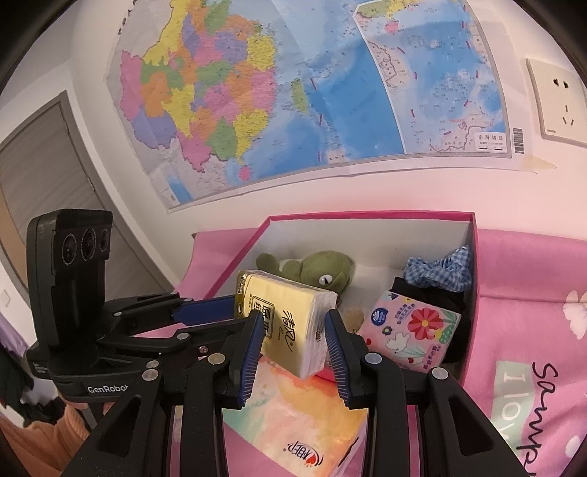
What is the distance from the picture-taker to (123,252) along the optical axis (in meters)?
1.129

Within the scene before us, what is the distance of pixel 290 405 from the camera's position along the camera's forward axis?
159 millimetres

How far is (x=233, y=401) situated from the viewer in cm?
6.3

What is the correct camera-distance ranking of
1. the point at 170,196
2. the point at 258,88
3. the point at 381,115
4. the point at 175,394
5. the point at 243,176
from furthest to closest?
the point at 170,196
the point at 243,176
the point at 258,88
the point at 381,115
the point at 175,394

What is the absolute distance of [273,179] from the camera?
357 mm

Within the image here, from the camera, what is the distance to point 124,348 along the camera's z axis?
9.3cm

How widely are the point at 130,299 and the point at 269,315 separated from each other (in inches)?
5.24

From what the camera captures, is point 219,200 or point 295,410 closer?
point 295,410

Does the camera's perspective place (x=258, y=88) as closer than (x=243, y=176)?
Yes

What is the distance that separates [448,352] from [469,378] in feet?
0.163

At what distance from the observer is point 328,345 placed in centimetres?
10.3

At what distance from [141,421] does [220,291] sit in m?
0.248

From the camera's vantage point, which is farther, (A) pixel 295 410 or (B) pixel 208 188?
(B) pixel 208 188

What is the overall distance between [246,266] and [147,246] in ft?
4.264

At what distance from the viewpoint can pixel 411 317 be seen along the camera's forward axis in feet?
0.506

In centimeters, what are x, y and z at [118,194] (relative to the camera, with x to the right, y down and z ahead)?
(-110.6, -39.8, 105.8)

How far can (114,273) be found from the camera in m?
1.081

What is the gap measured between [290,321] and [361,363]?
0.053 metres

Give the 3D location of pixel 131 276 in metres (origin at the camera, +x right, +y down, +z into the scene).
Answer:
(-1.047, 0.121, 1.174)

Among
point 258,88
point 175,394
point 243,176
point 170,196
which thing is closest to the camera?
point 175,394

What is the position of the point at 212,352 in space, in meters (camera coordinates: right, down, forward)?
(-0.048, 0.054, 0.116)

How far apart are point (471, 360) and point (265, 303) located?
209 mm

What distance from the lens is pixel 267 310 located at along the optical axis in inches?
5.23
